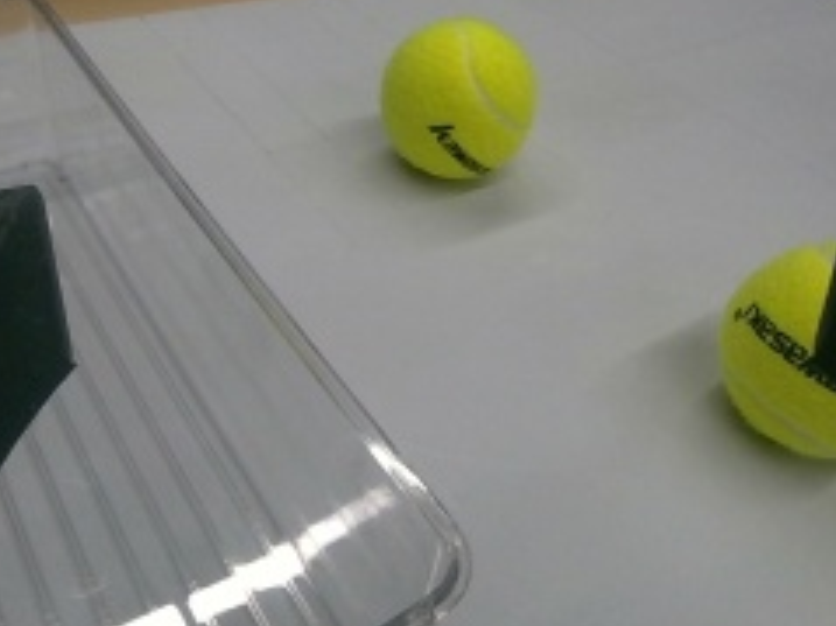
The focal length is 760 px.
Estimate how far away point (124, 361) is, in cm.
23.4
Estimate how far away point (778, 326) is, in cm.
21.7
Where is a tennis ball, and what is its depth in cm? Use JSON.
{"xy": [459, 71], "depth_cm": 29.2}
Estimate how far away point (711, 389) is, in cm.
25.8
